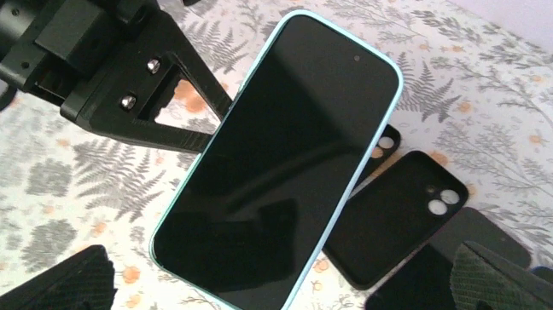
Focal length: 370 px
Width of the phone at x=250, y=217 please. 7.2cm
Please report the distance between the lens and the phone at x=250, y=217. 17.5cm
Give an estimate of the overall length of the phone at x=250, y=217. 15.0cm
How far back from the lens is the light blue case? 19.5cm
